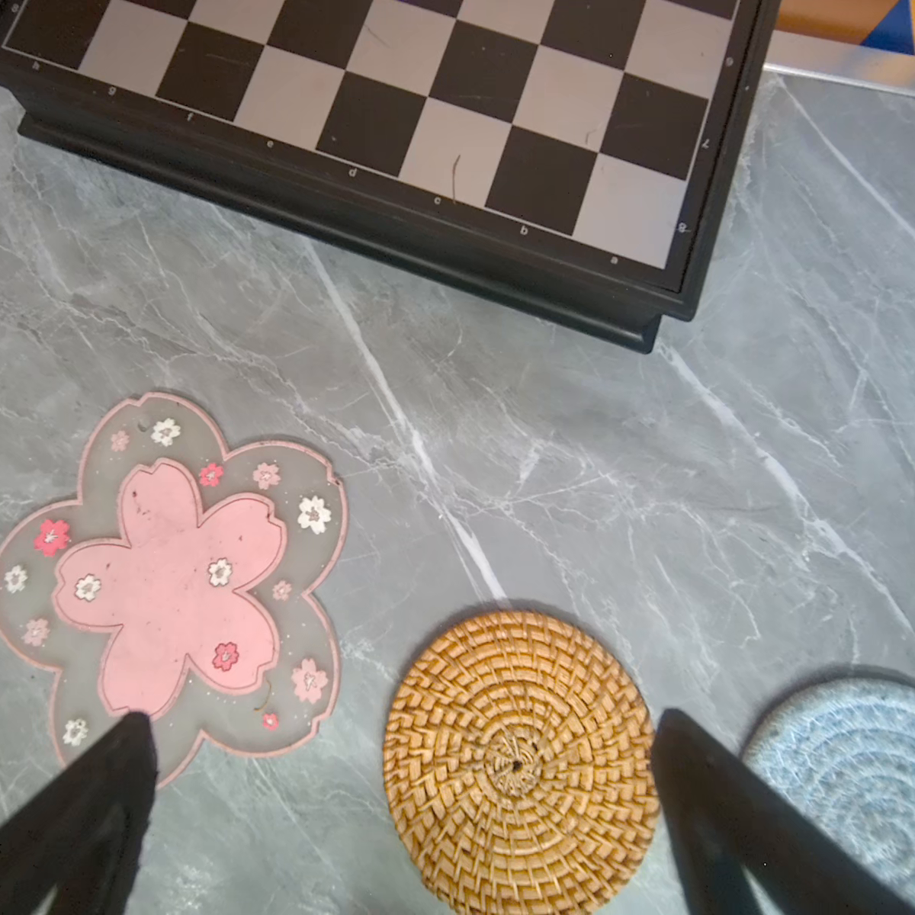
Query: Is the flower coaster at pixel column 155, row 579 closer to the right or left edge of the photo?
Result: left
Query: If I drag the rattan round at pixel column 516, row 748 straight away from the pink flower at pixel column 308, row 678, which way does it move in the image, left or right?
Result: right
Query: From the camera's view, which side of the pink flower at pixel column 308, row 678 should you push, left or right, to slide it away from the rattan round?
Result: right
